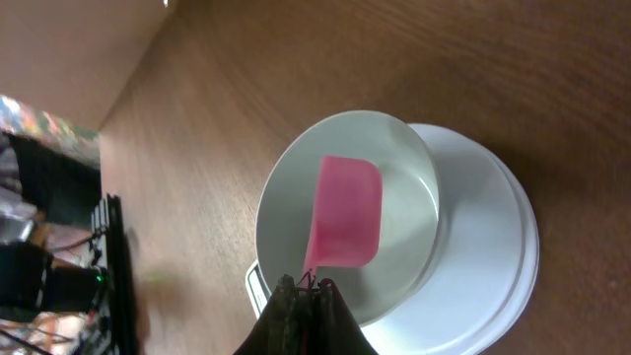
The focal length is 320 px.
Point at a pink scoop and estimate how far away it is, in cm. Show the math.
Location: (342, 247)
Endpoints: (339, 266), (356, 159)
Span in the image = sqrt((356 - 339)^2 + (266 - 159)^2) = 108 px
True span ≈ 4.7 cm
Distance from the camera = focal length * true span / span in the image = 320 * 4.7 / 108 = 13.9 cm
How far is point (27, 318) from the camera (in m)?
0.383
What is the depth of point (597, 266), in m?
0.164
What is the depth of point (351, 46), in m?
0.335
